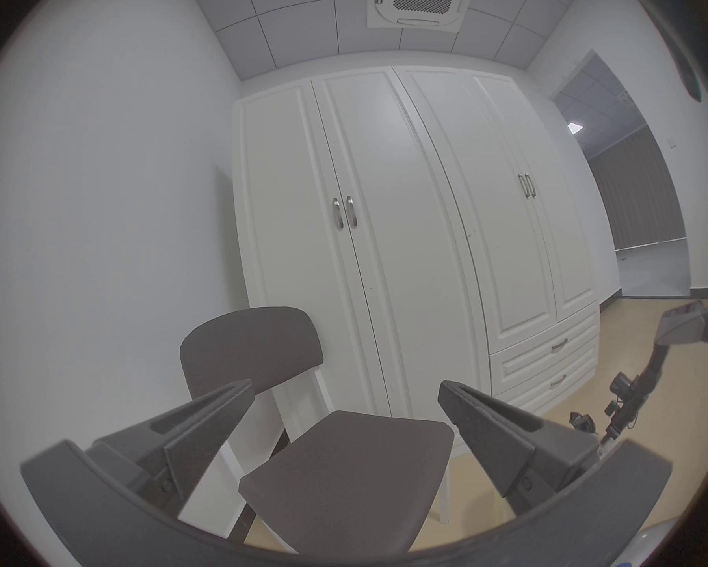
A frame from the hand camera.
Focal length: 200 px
[INFO] the spot at (281, 462) observed depth: 36.1 cm
[INFO] depth reading for the spot at (257, 137): 67.7 cm
[INFO] range to the spot at (309, 269): 66.0 cm
[INFO] more distant: the spot at (321, 396) or the spot at (202, 213): the spot at (202, 213)
[INFO] est. distance the spot at (321, 396) to the spot at (202, 213): 88.8 cm
